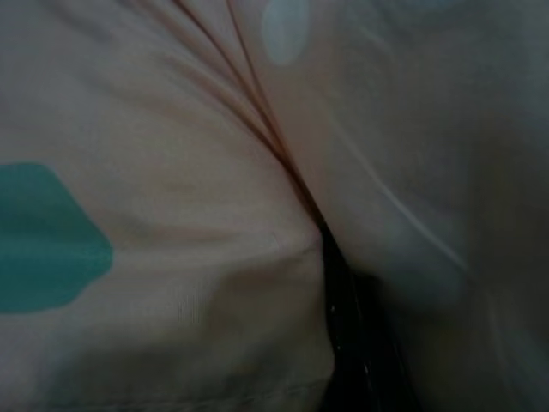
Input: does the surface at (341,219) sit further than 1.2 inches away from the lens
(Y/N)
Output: Y
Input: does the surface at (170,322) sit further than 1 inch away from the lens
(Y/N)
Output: Y
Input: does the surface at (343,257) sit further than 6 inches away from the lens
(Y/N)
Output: N
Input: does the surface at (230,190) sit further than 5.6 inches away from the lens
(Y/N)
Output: N
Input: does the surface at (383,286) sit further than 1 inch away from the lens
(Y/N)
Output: Y
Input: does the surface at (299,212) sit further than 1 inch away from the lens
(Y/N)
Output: Y
